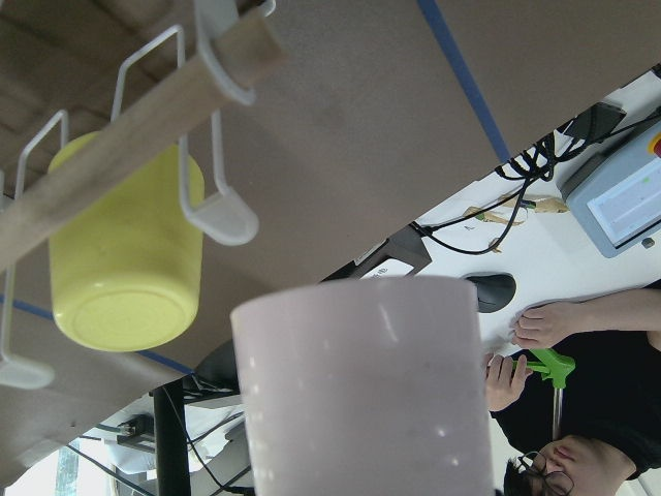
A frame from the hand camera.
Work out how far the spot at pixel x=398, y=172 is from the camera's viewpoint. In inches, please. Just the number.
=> 15.6
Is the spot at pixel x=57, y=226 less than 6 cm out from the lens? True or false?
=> False.
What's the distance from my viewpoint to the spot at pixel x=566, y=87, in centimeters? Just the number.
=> 37.3
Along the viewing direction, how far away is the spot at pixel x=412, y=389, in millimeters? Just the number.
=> 104
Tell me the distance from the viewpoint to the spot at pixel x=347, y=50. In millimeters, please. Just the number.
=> 306
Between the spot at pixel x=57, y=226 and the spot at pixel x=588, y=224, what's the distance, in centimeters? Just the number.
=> 67.9
